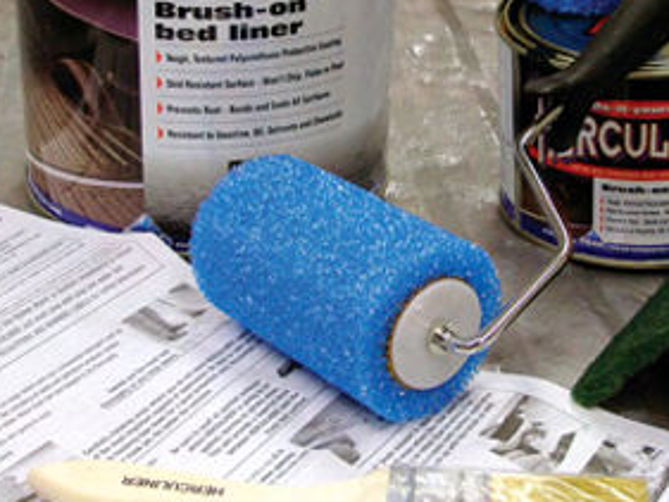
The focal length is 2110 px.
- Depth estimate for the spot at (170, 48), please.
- 0.764 m
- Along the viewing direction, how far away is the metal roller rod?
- 0.733 m
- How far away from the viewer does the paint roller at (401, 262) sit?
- 0.691 m
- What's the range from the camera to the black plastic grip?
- 0.748 m
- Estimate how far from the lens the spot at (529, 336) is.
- 0.776 m
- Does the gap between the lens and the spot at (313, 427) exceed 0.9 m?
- No
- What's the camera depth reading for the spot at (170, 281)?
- 0.785 m
